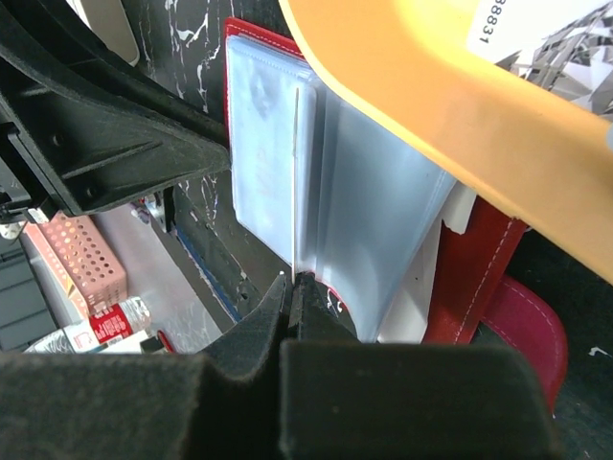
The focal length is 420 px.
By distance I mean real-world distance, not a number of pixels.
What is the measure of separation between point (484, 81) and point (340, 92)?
0.124 ft

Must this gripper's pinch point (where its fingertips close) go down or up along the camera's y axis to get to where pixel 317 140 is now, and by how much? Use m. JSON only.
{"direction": "up", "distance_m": 0.053}

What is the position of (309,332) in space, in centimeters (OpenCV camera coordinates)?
(0.1, 2.2, 8.9)

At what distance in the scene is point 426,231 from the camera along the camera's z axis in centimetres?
12.1

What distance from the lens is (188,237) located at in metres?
0.387

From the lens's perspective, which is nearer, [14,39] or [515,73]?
[515,73]

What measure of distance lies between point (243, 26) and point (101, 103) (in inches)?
2.84

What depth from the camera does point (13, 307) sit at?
2.195m

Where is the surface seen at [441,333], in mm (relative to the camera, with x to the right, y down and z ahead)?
(47, 36, 142)

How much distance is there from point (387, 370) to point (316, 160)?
13.5cm

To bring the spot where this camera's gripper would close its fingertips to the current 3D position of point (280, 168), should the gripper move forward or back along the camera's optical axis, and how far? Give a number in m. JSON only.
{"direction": "forward", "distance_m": 0.031}

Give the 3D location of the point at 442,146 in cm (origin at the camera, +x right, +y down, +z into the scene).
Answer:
(2.6, -1.6, 7.9)

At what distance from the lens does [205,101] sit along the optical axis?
247 millimetres

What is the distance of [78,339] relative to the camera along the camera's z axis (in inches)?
26.26

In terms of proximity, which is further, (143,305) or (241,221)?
(143,305)

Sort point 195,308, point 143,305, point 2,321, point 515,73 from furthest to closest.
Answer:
point 2,321
point 143,305
point 195,308
point 515,73

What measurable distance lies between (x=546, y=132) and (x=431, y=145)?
0.101 ft

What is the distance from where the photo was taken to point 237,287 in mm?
326

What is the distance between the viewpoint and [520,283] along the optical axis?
0.402 ft

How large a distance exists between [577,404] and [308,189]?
0.116 metres

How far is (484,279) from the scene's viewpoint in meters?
0.122

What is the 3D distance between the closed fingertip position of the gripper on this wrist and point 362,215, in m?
0.035

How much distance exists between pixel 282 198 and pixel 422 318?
0.081m

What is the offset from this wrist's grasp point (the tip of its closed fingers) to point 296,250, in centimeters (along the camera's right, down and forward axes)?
(0.0, -1.0, 3.8)

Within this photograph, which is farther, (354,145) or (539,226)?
(354,145)

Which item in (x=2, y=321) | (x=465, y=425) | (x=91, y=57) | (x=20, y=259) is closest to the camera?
(x=465, y=425)

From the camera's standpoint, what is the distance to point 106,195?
21.8 centimetres
